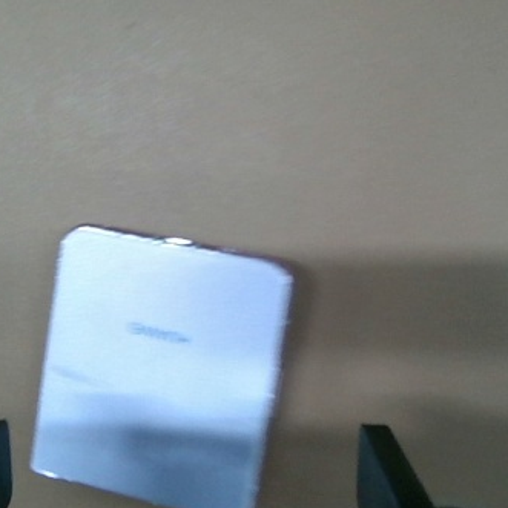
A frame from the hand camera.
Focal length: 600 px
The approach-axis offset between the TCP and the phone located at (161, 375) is twenty-seven millimetres.
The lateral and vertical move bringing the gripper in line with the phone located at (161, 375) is ten millimetres to the left and eight millimetres up.
